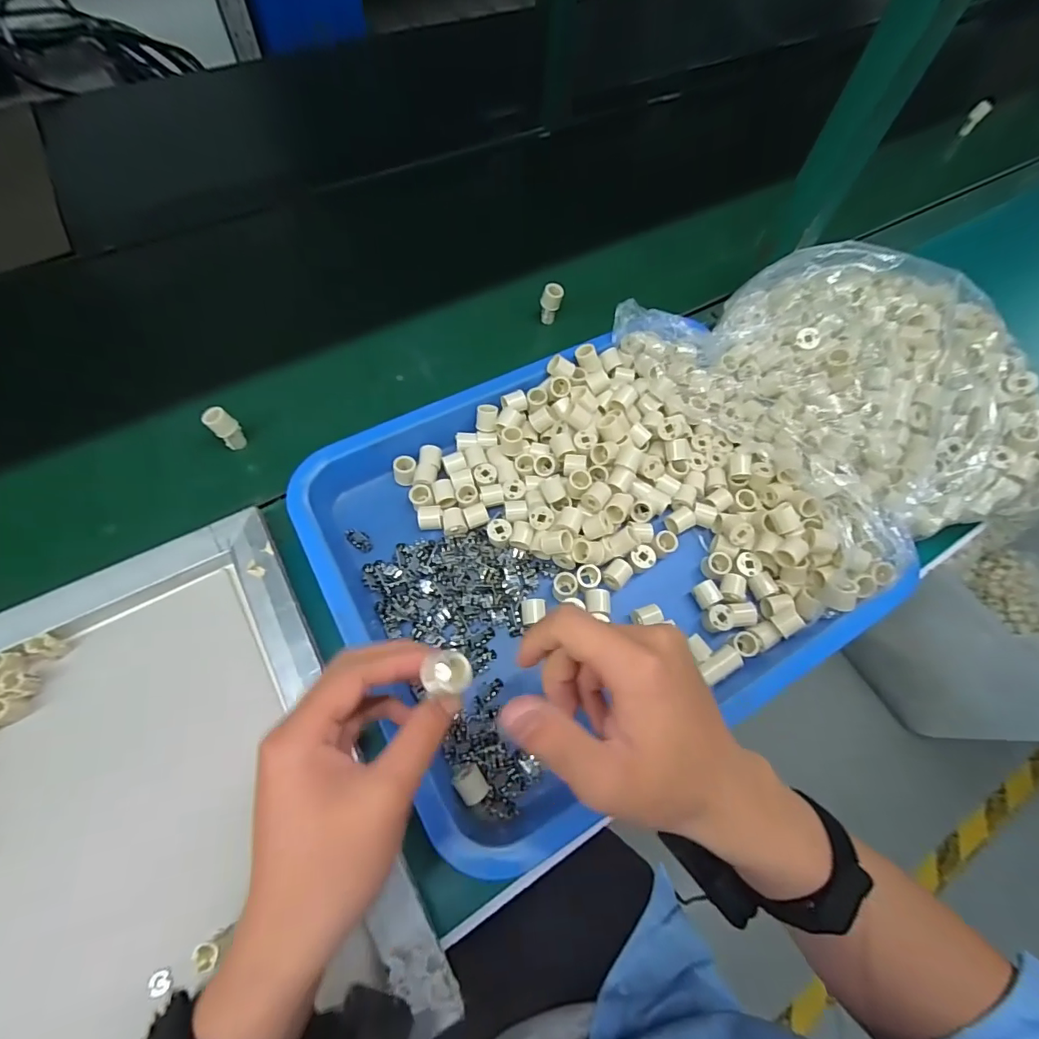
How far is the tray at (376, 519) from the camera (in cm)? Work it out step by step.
Edge pixels: (456, 870), (915, 550)
Actual span ≈ 45.8 cm
Span in pixels = √((915 - 456)² + (870 - 550)²) = 560 px
Focal length ≈ 500 px
Distance from the camera = focal length × actual span / span in pixels = 500 × 45.8 / 560 = 40.9 cm
